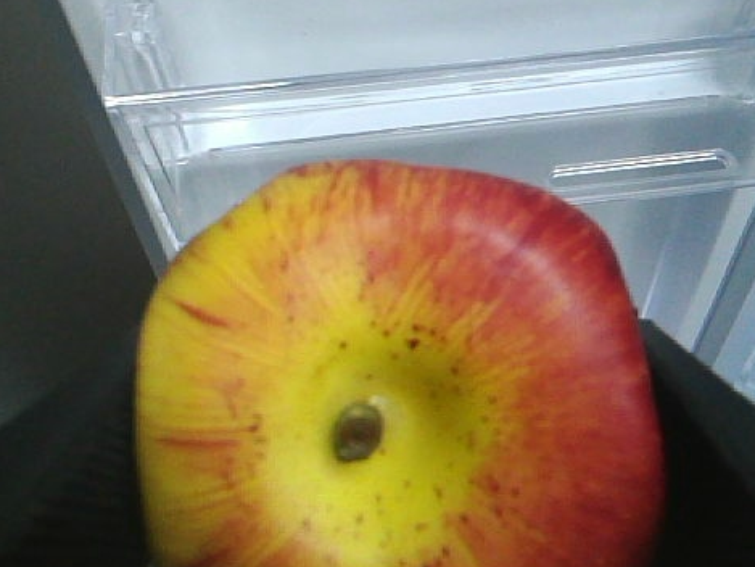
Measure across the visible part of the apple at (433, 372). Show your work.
Real size ≈ 6.0 cm
Edges: (137, 372), (647, 372)
Size in pixels = 647 − 137 = 510 px
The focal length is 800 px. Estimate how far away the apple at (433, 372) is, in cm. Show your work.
Depth = focal length × real size ÷ size in pixels = 800 × 6.0 ÷ 510 = 9.4 cm
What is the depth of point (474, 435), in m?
0.08
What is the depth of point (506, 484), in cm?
7.4
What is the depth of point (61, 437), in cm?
8.4
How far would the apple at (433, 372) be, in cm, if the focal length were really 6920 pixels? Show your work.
Depth = focal length × real size ÷ size in pixels = 6920 × 6.0 ÷ 510 = 81.4 cm
